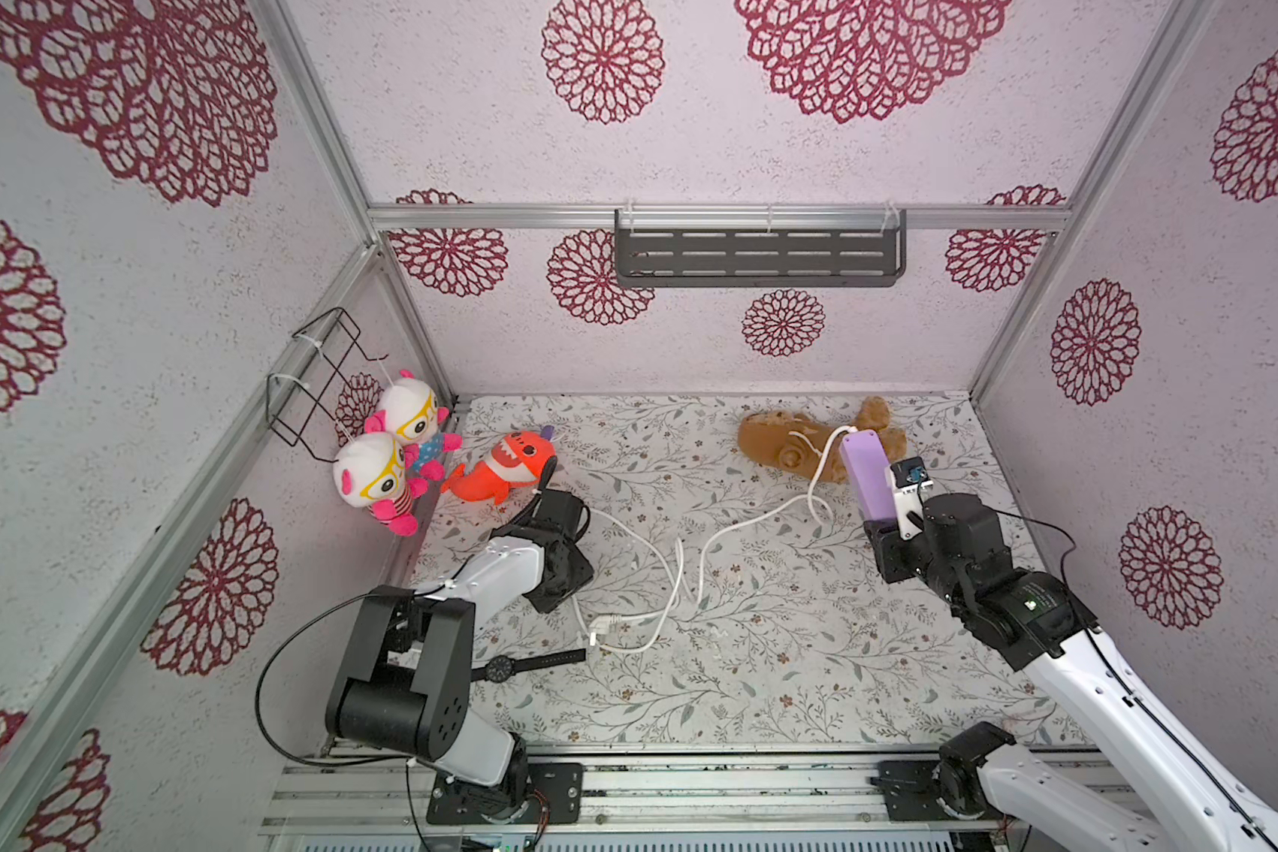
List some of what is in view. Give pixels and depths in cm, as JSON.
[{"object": "aluminium base rail", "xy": [693, 799], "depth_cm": 75.7}, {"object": "black wrist watch", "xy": [499, 669], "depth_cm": 86.1}]
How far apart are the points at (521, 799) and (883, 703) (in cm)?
52.2
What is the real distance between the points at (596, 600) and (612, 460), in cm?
30.1
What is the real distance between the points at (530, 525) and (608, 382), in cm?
57.1
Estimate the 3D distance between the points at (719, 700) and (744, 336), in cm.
70.6
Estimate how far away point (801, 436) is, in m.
1.051
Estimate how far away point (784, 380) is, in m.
1.267
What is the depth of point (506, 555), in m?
0.604
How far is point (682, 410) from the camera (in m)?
1.225
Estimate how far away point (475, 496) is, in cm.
105.2
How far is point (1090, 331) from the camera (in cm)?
94.4
